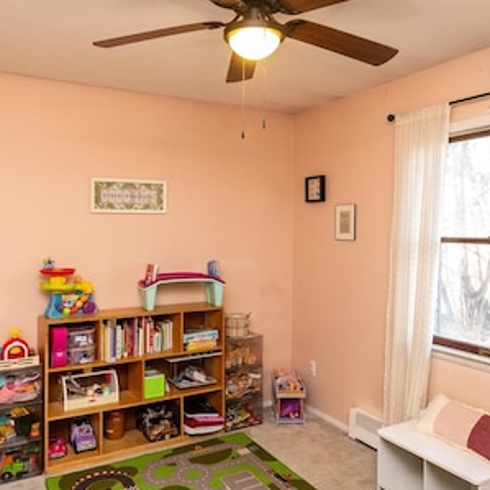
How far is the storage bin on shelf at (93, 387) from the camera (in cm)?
338.7
